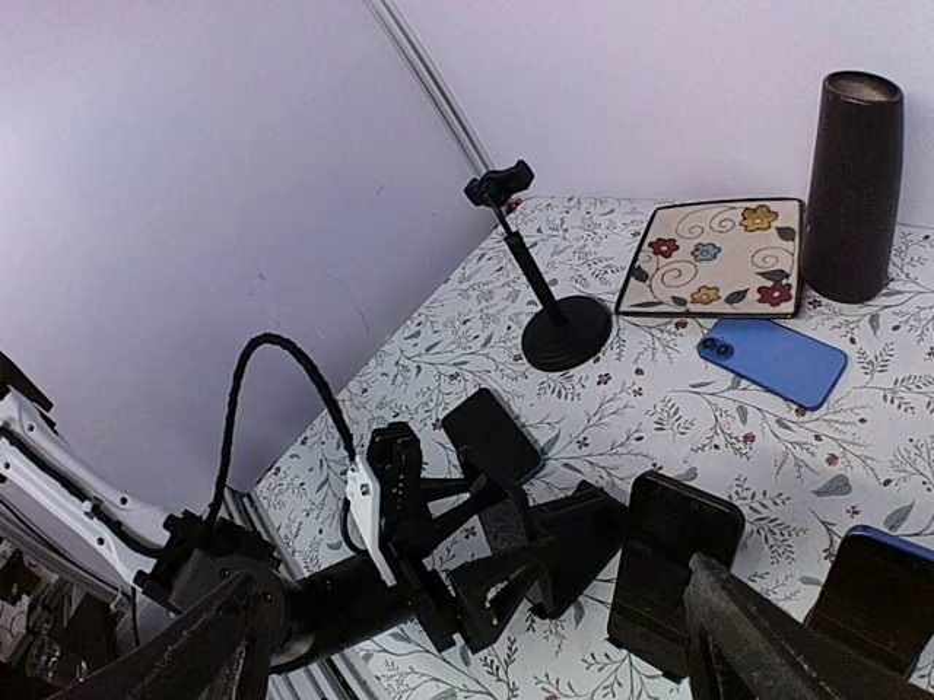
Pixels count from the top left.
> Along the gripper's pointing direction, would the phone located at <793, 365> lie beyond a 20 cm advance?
yep
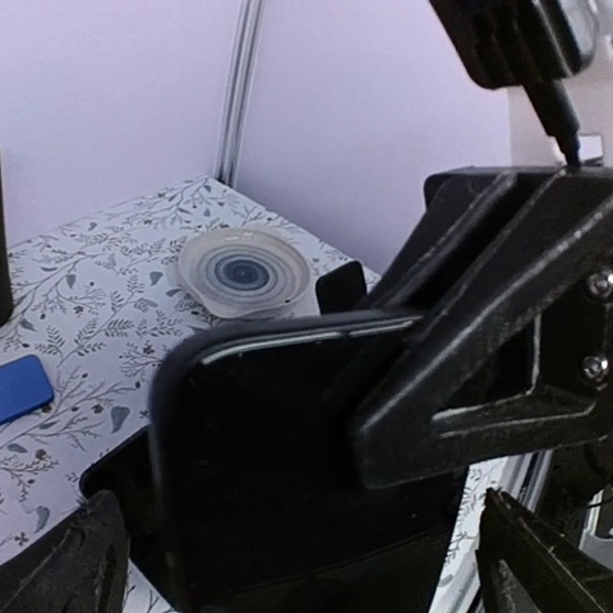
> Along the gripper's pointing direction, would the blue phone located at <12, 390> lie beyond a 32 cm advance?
nope
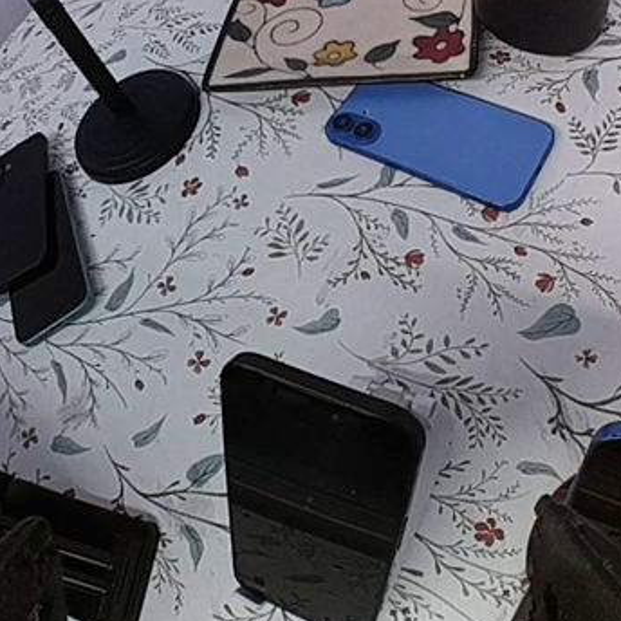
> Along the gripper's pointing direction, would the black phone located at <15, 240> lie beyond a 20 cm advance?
yep
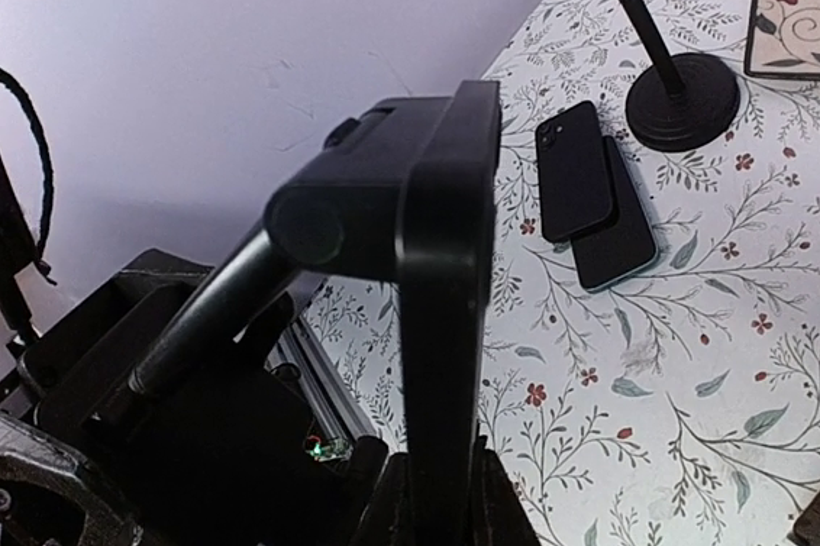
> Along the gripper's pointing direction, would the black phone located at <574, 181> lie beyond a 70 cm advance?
nope
